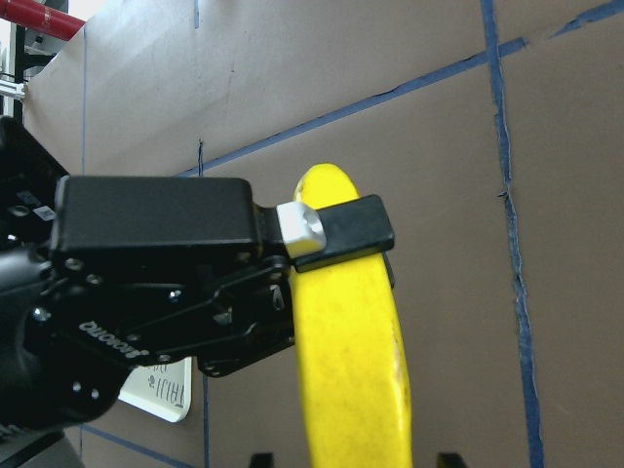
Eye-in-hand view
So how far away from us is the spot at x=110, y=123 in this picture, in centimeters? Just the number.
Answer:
81.6
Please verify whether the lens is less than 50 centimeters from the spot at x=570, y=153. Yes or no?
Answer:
Yes.
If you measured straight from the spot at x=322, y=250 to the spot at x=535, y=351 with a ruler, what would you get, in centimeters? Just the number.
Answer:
23.9
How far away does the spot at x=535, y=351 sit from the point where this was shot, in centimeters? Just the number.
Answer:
31.9
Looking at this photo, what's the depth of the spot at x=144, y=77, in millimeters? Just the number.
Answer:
739
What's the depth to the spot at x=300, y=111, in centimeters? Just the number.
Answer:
49.1
